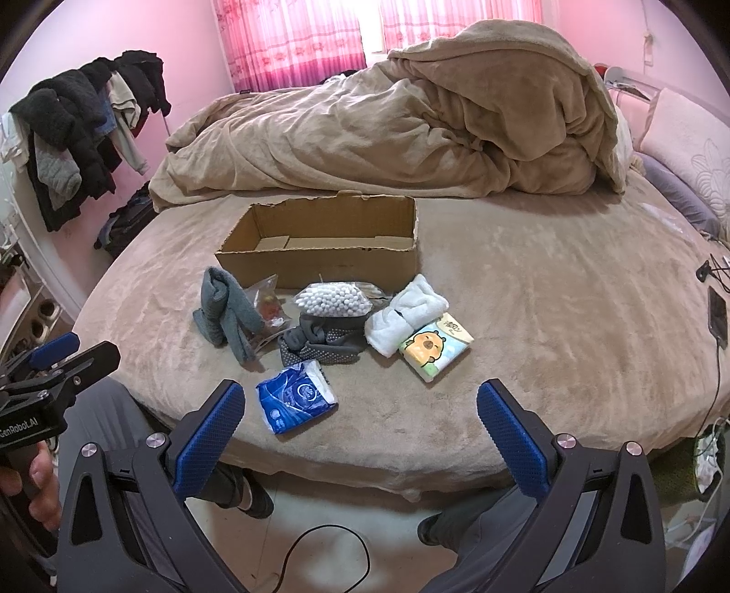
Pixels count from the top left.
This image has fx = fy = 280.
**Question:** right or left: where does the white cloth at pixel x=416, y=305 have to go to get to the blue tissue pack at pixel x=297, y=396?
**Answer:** left

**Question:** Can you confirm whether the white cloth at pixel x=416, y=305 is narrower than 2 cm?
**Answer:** No

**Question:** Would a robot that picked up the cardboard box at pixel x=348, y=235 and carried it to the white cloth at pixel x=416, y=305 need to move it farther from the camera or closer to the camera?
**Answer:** closer

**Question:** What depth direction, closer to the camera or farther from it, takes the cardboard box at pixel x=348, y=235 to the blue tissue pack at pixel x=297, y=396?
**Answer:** closer

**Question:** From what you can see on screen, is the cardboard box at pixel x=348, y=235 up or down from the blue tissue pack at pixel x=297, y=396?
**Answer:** up

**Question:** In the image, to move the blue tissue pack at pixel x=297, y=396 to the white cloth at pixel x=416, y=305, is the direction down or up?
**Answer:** up

